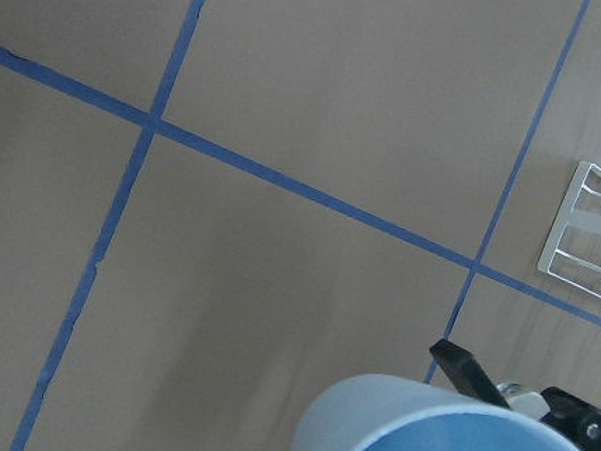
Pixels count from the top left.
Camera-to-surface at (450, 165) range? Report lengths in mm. 622
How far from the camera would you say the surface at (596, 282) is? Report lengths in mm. 839
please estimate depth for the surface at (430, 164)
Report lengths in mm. 606
